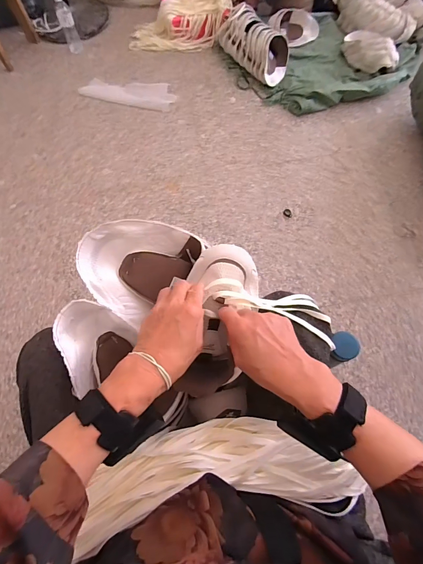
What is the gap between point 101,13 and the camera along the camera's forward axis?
151.4cm

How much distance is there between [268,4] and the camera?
142.1 cm

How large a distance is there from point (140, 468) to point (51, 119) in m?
1.316

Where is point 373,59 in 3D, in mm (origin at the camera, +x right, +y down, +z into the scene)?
(667, -917, 1263)

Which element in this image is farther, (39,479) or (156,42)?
(156,42)

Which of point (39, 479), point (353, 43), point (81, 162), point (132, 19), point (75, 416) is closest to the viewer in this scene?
point (39, 479)

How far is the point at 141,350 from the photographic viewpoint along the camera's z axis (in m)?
0.330

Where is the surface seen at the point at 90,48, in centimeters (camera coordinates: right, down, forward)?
(-56.7, -109.4, 144.1)

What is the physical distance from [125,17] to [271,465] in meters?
1.988

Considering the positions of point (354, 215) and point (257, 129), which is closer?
point (354, 215)

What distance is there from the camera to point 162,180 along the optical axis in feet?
3.684

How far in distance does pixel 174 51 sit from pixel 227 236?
3.246 ft

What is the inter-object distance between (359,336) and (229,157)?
2.570 ft

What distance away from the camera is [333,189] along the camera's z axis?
43.69 inches

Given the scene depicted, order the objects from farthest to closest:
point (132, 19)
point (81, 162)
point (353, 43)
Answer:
point (132, 19), point (353, 43), point (81, 162)

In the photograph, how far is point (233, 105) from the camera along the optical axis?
1294 millimetres

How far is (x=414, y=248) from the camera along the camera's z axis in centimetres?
101.5

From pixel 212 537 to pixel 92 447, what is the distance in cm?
13.9

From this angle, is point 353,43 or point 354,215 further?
point 353,43

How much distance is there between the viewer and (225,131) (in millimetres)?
1231

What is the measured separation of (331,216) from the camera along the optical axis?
3.507ft

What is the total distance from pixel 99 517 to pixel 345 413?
1.007 ft

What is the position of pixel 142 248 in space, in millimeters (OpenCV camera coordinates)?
(-100, -48, 442)
